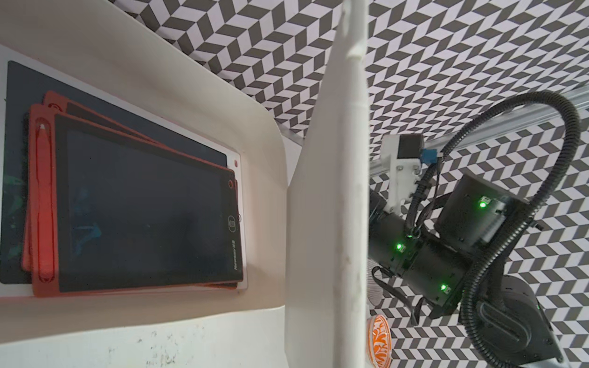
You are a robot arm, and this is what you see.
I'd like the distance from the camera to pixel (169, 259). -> It's roughly 32.5 centimeters from the lens.
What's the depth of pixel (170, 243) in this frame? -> About 33.0 centimeters from the camera.
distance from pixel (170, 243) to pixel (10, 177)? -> They're about 14.8 centimeters apart.
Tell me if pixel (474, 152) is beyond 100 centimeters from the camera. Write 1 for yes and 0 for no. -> 0
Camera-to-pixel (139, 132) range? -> It's roughly 34.6 centimeters from the lens.
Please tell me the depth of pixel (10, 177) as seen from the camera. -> Maybe 22.7 centimeters.
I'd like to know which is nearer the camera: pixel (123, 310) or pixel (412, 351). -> Pixel (123, 310) is in front.
